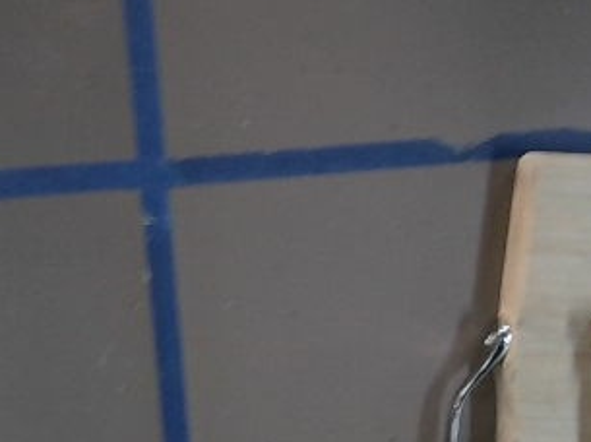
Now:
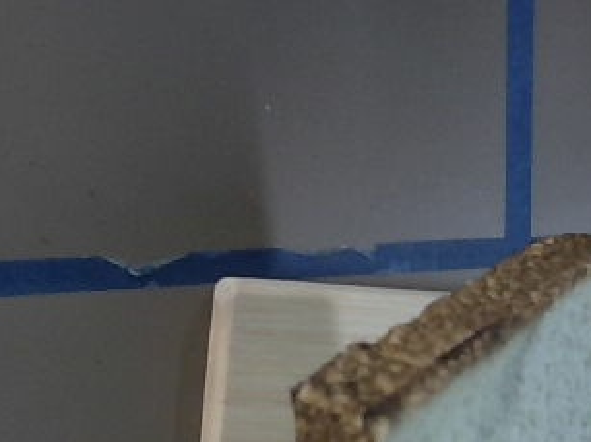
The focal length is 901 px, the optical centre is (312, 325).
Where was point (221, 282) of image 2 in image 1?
[526, 155]
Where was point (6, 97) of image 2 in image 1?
[367, 14]
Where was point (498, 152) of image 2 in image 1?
out of view
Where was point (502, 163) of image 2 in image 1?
out of view
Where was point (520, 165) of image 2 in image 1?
out of view
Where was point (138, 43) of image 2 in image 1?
out of view
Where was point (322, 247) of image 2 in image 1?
out of view
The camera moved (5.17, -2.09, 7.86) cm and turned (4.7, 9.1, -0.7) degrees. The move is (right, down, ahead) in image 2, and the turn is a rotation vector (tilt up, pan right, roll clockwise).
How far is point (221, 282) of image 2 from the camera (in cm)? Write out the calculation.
Match in image 1: (526, 155)
Lens distortion: small
Corrected for the turn = (526, 155) rotated by (-4.7, -9.1, 0.7) degrees = (379, 236)
Shift in x = 379 − 221 = 158 px
Pixels from centre = 379 − 312 = 67 px
Depth = (focal length × move right − pixels from centre × move ahead) / shift = (901 × 5.17 − 67 × 7.86) / 158 = (4658.17 − 526.62) / 158 = 4131.55 / 158 = 26.1 cm
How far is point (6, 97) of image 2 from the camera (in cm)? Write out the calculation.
Match in image 1: (367, 14)
Lens distortion: small
Corrected for the turn = (367, 14) rotated by (-4.7, -9.1, 0.7) degrees = (227, 94)
Shift in x = 227 − 6 = 221 px
Pixels from centre = 227 − 312 = -85 px
Depth = (focal length × move right − pixels from centre × move ahead) / shift = (901 × 5.17 − (-85) × 7.86) / 221 = (4658.17 − (-668.1)) / 221 = 5326.27 / 221 = 24.1 cm
